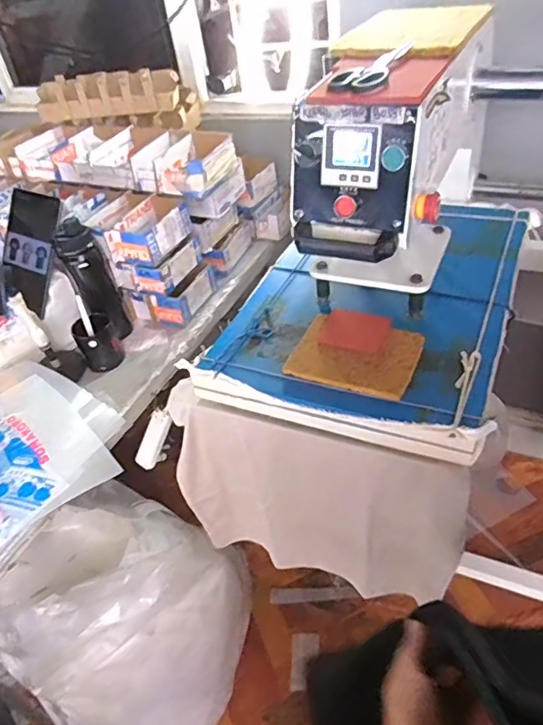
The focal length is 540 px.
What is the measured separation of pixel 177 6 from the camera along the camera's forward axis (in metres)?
1.415

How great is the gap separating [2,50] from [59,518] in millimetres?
1523

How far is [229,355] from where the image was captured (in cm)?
82.3

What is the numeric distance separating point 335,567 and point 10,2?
6.436ft

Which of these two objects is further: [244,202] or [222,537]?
[244,202]

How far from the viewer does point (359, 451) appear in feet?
2.496

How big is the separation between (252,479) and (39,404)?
0.428 m

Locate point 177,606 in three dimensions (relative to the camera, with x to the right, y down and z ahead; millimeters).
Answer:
(-193, 501, 1110)

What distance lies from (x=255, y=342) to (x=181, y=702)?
0.877 m

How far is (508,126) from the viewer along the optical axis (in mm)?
1194

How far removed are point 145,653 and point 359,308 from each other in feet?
2.630

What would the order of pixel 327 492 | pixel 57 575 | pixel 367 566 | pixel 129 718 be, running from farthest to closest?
pixel 57 575, pixel 129 718, pixel 367 566, pixel 327 492

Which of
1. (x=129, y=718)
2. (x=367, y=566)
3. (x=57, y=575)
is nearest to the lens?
(x=367, y=566)

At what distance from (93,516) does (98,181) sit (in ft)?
2.697

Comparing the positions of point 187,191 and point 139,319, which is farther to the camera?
point 139,319

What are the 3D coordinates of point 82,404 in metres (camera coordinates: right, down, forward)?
(-0.360, 0.081, 1.027)

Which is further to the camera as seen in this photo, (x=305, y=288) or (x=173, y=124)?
(x=173, y=124)

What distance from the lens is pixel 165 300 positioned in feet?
3.944

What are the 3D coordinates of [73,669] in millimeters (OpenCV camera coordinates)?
(-386, 599, 1054)

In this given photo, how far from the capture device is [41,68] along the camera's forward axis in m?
1.833

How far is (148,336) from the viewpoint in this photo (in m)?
1.282

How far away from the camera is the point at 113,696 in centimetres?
105.2

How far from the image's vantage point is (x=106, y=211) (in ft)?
3.968
